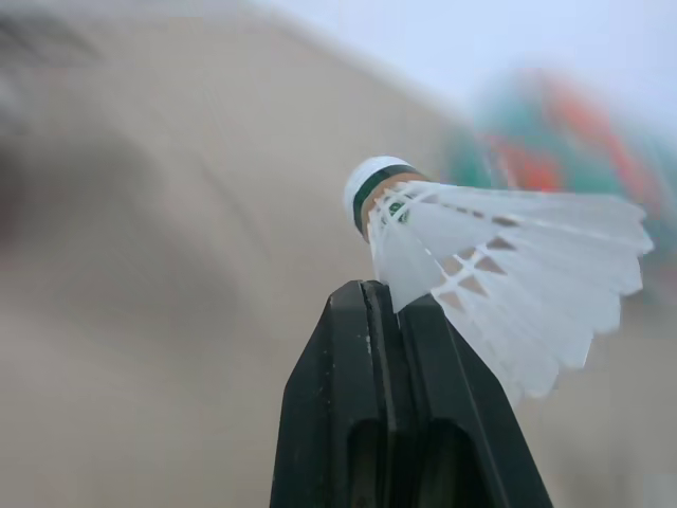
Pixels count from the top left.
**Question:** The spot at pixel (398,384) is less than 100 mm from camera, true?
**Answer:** Yep.

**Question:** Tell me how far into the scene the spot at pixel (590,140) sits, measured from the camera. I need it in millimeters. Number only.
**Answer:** 397

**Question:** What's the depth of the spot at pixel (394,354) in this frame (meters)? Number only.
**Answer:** 0.066

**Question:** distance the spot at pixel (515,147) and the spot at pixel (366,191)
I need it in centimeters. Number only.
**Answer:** 33.8

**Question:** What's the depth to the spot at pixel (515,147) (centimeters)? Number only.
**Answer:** 39.1

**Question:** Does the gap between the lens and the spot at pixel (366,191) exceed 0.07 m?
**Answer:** Yep.

